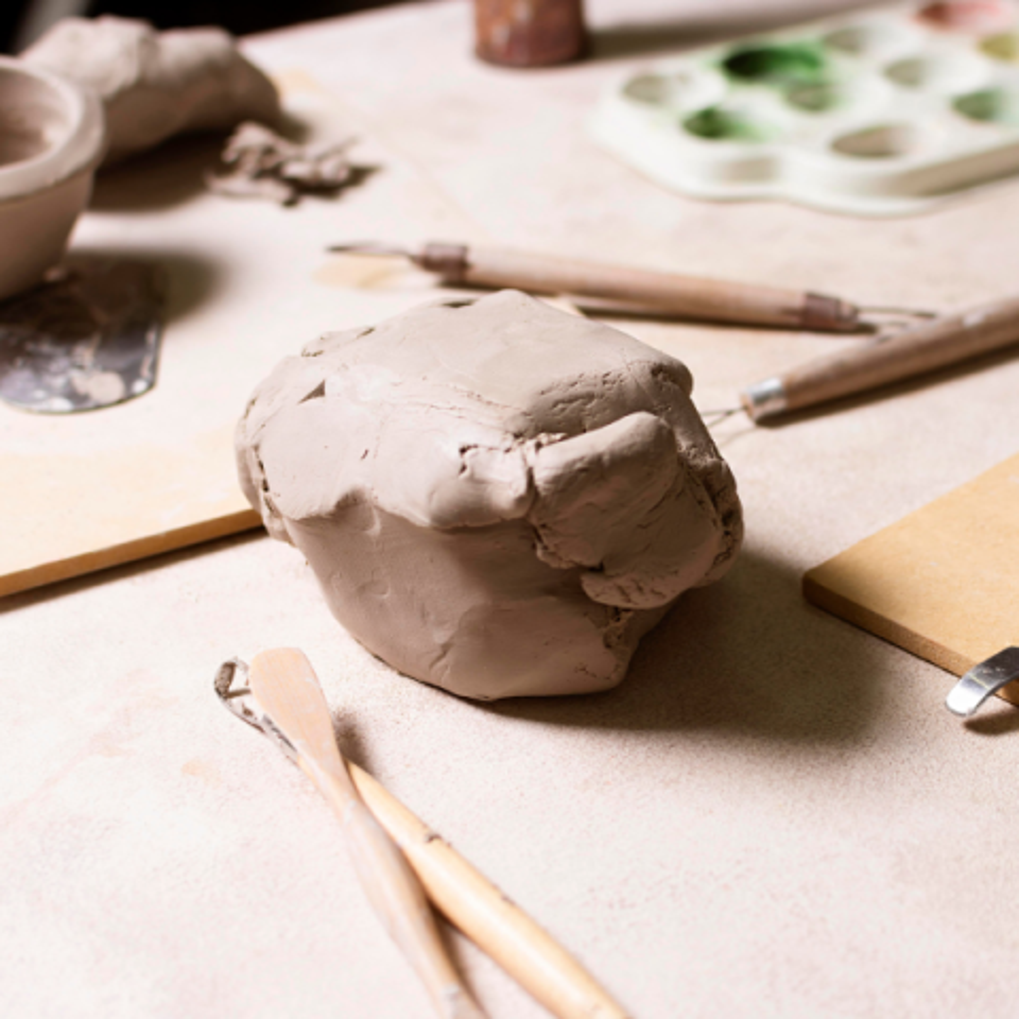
measured depth of the wooden modeling tool seen at (631, 287)	0.572 m
the wooden modeling tool seen at (631, 287) / the lump of gray clay seen at (493, 491) distance	0.204 m
the lump of gray clay seen at (493, 491) z distance from camera	0.386 m
straight-line distance pixel (124, 805) to pixel (485, 616)	0.100 m
measured depth of pixel (896, 707)	0.427 m
